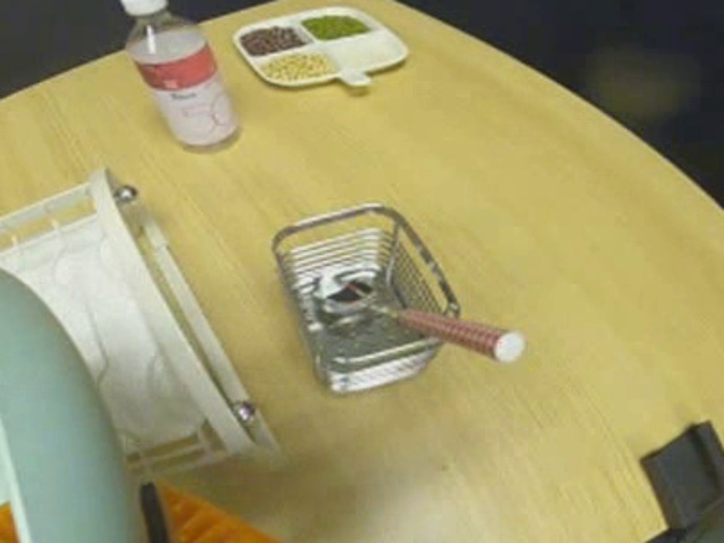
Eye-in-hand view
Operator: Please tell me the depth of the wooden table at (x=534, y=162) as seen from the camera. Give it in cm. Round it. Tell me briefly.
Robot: Around 50 cm.
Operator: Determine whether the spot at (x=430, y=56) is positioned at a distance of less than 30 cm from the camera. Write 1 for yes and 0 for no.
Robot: 0
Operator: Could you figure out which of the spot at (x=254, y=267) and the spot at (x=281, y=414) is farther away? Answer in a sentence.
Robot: The spot at (x=254, y=267), it's more distant.
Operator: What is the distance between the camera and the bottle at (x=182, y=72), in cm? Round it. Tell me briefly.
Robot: Maybe 41 cm.
